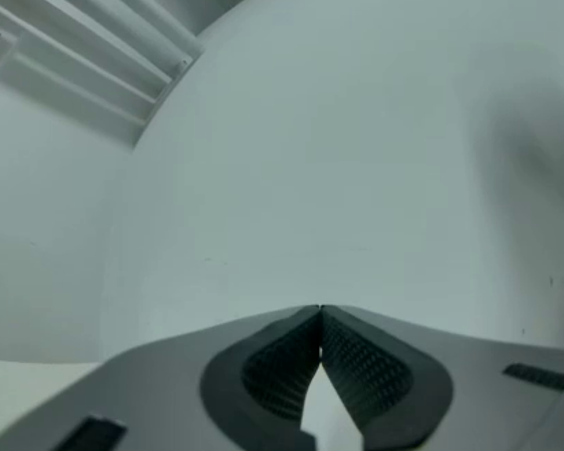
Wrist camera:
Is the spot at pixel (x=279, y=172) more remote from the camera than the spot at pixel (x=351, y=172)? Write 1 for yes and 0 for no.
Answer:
1
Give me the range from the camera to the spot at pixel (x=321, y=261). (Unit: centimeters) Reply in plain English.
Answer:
Looks like 25.5 centimeters.
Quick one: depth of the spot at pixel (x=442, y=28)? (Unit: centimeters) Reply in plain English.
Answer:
The camera is 19.4 centimeters from the spot at pixel (x=442, y=28).
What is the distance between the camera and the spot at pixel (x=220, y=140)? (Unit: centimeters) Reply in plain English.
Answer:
45.7 centimeters or so.
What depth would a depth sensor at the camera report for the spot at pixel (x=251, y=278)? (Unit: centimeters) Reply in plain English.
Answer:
Roughly 31.7 centimeters from the viewpoint.
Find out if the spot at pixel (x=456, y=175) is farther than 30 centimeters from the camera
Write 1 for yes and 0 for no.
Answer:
0
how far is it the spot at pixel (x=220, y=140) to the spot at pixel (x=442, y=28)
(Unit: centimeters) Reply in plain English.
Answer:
Close to 50.6 centimeters.
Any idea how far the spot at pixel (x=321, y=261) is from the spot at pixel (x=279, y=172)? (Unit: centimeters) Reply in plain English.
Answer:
Around 15.8 centimeters.
